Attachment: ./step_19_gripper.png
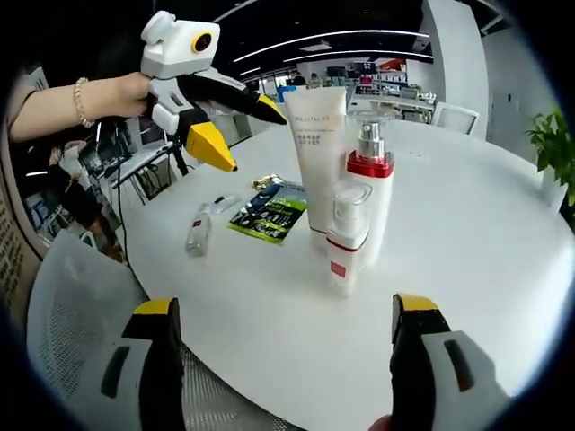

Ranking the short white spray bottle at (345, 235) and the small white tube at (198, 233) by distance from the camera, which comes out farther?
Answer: the small white tube
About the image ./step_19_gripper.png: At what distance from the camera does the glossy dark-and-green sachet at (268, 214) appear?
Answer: around 31.8cm
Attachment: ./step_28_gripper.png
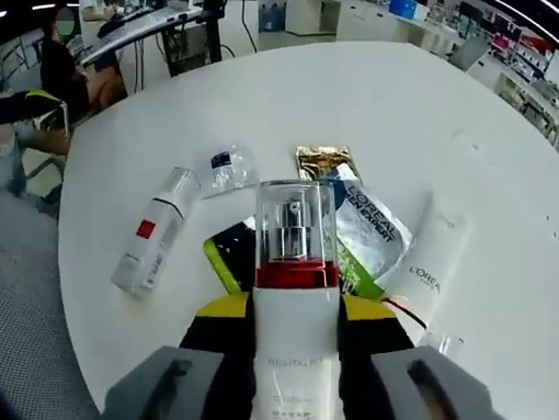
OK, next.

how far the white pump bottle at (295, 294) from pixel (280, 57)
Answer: around 50.0cm
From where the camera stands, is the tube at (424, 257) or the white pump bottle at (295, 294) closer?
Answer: the white pump bottle
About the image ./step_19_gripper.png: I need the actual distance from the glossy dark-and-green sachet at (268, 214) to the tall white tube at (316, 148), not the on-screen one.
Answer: around 17.6cm
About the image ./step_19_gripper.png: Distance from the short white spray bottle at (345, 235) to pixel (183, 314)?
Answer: around 21.1cm
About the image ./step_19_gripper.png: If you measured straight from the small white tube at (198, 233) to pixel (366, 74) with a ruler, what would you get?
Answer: around 514.5cm
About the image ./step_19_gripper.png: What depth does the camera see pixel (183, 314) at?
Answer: around 18.8cm
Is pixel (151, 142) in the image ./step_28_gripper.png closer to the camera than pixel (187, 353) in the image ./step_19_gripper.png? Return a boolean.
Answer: false
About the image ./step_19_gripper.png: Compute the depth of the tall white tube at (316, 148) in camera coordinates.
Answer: around 16.2cm
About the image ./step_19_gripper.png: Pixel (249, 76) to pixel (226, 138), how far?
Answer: around 263.8cm
